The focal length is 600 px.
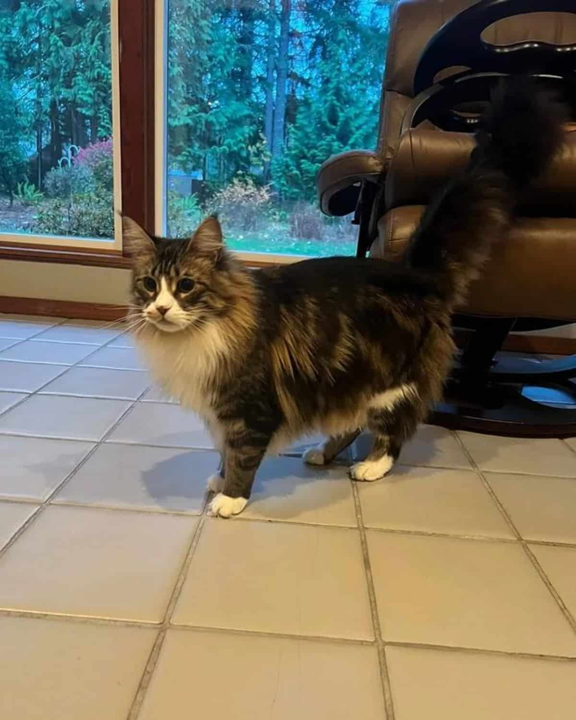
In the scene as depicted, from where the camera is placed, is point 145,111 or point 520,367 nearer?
point 520,367

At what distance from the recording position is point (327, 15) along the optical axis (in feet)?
9.12

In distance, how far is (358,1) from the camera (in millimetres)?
2736

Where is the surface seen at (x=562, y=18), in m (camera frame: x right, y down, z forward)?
(0.97, -1.20, 2.12)

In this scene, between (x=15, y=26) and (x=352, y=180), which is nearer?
(x=352, y=180)

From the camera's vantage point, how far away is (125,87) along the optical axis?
267cm

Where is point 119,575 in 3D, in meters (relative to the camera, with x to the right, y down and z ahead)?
(-0.29, 0.36, 1.02)

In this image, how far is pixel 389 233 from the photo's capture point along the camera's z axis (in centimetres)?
146

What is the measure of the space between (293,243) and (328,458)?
174 centimetres

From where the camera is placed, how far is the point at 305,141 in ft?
9.67

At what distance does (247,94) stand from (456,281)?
6.38 feet

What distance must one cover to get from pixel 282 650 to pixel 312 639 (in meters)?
0.05

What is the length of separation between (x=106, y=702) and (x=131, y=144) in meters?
2.46

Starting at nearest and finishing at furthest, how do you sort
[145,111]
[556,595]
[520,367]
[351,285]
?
[556,595] → [351,285] → [520,367] → [145,111]

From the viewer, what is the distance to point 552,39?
2141 mm

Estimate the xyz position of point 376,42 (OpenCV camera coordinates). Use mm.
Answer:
(409, -1465, 2785)

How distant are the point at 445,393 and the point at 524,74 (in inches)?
36.0

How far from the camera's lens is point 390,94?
2217 mm

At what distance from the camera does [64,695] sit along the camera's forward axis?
0.78 metres

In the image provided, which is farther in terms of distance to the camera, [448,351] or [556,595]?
[448,351]

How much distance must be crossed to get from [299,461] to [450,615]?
24.5 inches

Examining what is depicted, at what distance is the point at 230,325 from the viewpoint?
1.18 metres

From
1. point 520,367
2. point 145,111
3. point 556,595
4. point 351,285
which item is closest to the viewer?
point 556,595
